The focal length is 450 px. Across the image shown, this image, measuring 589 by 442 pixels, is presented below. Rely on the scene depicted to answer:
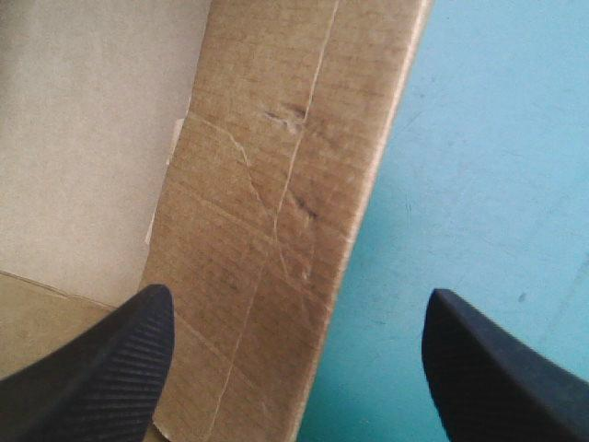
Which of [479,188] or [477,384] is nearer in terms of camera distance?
[477,384]

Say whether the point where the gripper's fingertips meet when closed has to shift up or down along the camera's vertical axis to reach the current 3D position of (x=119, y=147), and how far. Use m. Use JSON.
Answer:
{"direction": "up", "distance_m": 0.059}

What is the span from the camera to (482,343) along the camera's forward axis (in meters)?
0.09

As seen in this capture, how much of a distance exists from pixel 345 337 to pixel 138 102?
0.17 metres

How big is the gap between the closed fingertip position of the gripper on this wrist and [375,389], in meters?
0.15

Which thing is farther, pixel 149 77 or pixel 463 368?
pixel 149 77

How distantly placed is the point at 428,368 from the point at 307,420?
0.519 feet

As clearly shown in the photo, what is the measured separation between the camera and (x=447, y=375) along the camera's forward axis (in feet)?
0.34

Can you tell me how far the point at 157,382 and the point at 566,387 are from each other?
0.283 feet

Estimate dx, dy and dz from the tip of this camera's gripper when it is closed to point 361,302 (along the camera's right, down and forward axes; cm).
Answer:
(3.5, 2.3, 12.0)

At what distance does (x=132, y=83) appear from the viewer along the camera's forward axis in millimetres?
234

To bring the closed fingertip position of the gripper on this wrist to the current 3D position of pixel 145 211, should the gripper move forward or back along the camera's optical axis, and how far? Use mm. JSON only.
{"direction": "forward", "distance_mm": 119}

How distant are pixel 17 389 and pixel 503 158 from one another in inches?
8.79

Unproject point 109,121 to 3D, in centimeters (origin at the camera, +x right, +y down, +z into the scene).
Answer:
(-9.5, -4.1, 23.7)

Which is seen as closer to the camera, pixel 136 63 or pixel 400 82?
pixel 400 82

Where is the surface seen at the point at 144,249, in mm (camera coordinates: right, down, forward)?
(-80, 26, 243)

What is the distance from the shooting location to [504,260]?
9.27 inches

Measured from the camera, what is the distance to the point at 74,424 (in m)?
0.07

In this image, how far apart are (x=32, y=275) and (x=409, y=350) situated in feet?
0.68

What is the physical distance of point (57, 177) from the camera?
0.793 ft

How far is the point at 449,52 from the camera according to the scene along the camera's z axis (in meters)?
0.23

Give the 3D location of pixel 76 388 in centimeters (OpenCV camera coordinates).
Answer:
(-3.4, 3.0, 7.2)

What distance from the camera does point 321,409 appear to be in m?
0.25

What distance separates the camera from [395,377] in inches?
9.66

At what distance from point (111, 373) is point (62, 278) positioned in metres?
0.19
